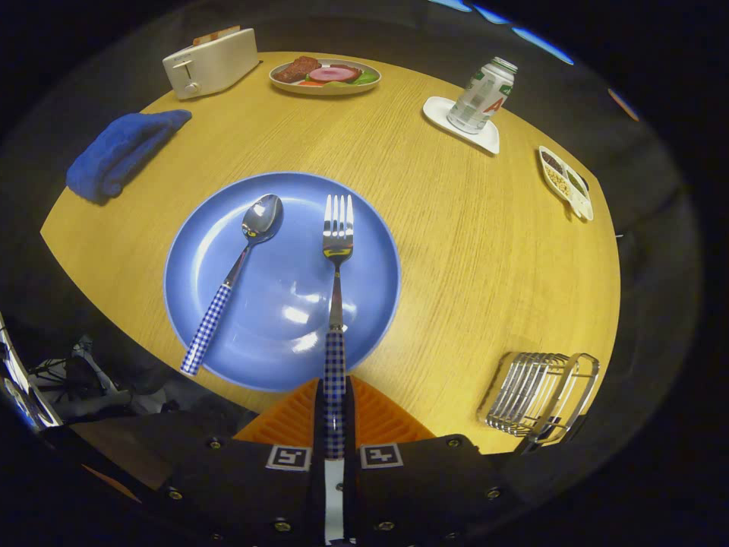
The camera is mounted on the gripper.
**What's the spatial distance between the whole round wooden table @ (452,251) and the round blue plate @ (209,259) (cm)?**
~24.2 centimeters

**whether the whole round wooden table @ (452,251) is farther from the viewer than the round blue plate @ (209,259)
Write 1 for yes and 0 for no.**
1

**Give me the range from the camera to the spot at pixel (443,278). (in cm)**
Roughly 24.7 centimeters from the viewpoint.

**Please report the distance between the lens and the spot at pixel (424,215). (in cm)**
Close to 26.1 centimeters.

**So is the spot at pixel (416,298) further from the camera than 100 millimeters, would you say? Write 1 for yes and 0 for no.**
1

